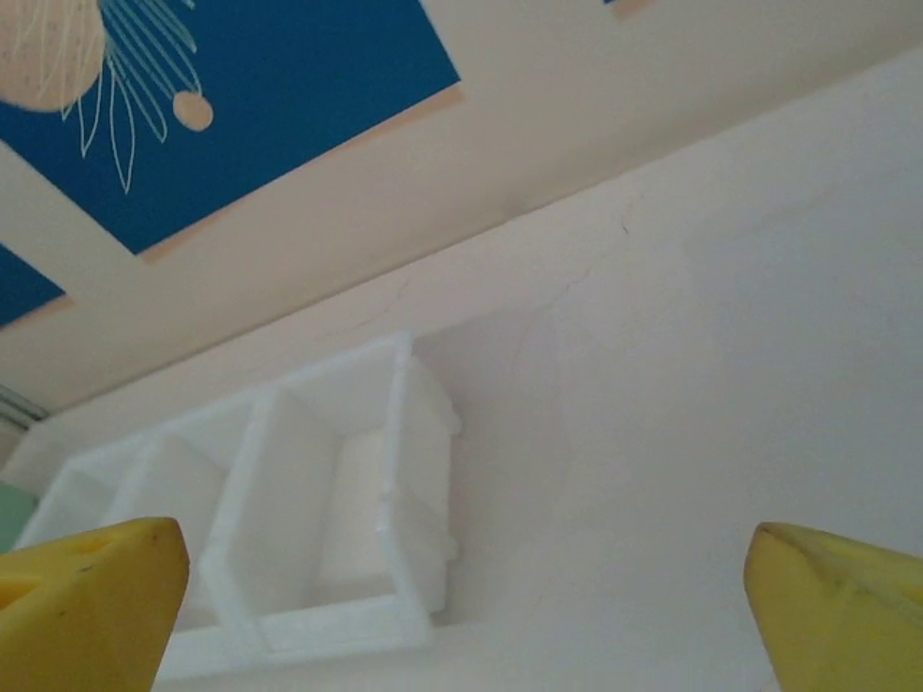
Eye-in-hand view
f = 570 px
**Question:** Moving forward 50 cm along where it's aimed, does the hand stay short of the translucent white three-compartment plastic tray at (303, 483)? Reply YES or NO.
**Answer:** NO

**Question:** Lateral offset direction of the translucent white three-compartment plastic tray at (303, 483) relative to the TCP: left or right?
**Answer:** Left

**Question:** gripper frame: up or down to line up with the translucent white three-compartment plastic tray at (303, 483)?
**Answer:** Down

